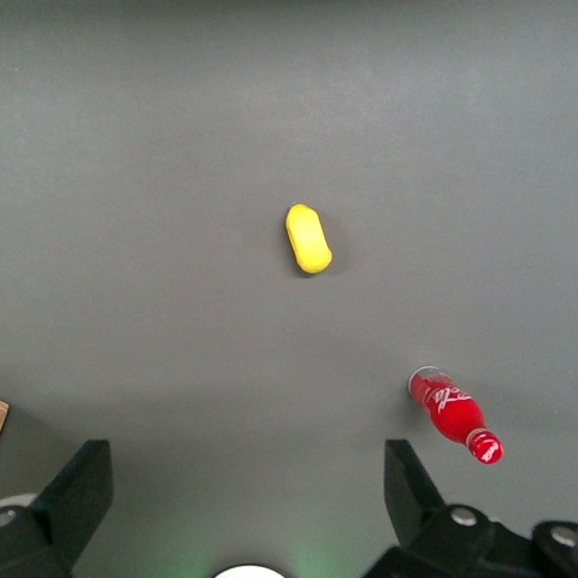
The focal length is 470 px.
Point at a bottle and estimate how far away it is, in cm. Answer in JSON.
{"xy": [456, 416], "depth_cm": 48.6}
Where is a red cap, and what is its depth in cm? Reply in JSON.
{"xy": [484, 444], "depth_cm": 43.5}
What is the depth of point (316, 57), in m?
0.559
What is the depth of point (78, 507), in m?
0.120
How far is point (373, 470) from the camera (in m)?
0.639
